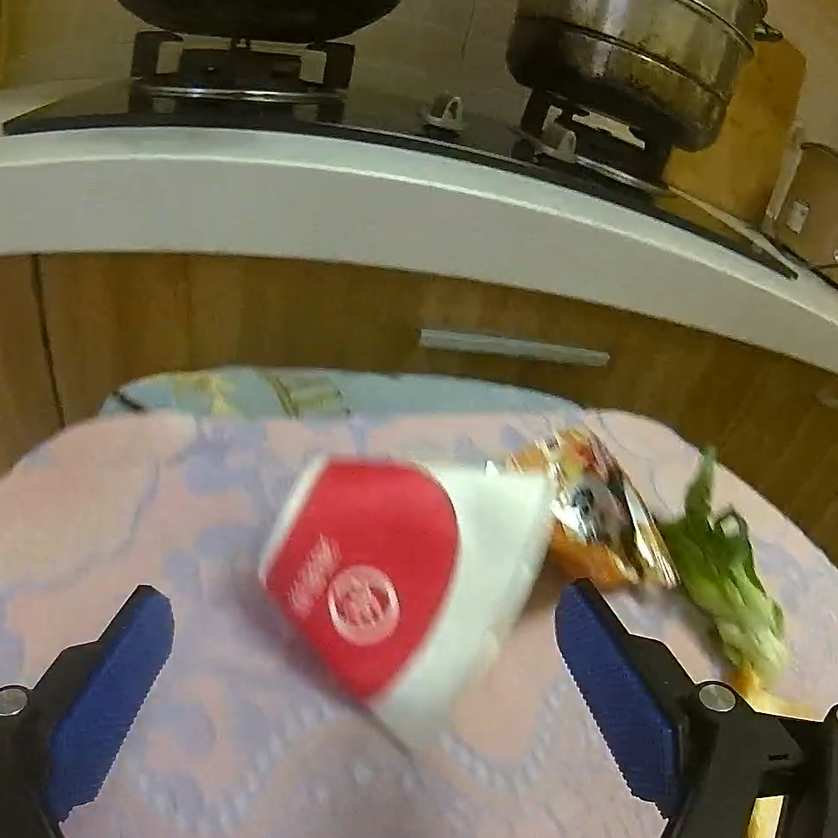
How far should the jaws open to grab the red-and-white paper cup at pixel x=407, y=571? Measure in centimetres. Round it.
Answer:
8
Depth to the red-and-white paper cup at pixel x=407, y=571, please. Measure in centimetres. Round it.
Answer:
15
